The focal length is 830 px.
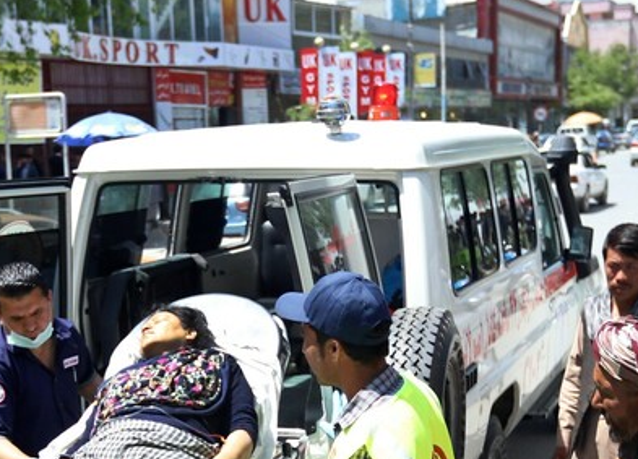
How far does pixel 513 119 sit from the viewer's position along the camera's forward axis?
2451 inches

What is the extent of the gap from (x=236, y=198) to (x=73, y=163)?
16418 millimetres

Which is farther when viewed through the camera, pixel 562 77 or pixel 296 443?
pixel 562 77

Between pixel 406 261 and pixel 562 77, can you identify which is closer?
pixel 406 261

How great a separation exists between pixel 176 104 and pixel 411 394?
24.6 meters

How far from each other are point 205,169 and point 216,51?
23.4m

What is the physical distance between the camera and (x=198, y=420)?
3.24 metres

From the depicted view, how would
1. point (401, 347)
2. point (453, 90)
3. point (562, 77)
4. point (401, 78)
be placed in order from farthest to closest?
point (562, 77), point (453, 90), point (401, 78), point (401, 347)

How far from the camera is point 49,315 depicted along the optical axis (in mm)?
3510

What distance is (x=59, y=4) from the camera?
38.2ft

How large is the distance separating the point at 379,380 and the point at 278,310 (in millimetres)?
649

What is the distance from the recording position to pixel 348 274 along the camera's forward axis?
2.30m

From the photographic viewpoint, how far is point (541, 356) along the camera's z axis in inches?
203

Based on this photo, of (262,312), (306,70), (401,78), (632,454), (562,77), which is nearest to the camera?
(632,454)

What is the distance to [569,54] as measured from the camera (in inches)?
3205

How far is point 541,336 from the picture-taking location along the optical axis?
5.12 metres

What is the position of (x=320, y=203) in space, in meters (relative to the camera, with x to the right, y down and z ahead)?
(0.00, -0.10, 3.29)

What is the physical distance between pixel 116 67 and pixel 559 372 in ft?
67.3

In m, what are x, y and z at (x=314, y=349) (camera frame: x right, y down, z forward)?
(-0.01, 0.32, 2.24)

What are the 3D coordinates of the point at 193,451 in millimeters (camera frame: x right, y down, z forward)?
(-469, 836, 3092)

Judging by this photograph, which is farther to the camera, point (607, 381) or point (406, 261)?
point (406, 261)

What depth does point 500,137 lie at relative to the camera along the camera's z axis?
482 cm

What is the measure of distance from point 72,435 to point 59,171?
1853cm
